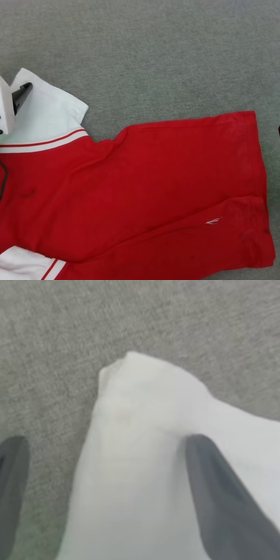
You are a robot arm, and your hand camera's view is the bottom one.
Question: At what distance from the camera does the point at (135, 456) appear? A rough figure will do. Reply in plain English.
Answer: The z-distance from the camera to the point at (135, 456) is 120 millimetres.

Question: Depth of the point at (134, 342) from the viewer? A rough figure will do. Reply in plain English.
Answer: The distance from the camera to the point at (134, 342) is 137 millimetres.

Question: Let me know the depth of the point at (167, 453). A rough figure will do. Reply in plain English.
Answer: The photo places the point at (167, 453) at a depth of 120 millimetres.

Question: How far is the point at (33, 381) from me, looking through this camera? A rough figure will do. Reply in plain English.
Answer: By my estimate, the point at (33, 381) is 126 millimetres from the camera.

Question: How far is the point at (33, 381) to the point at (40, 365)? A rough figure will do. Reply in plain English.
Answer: Measured in 3D, the distance from the point at (33, 381) to the point at (40, 365) is 6 millimetres.

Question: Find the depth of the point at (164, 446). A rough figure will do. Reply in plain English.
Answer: From the viewpoint of this photo, the point at (164, 446) is 121 millimetres away.

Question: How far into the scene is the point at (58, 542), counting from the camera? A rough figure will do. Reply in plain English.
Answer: From where the picture was taken, the point at (58, 542) is about 117 millimetres away.

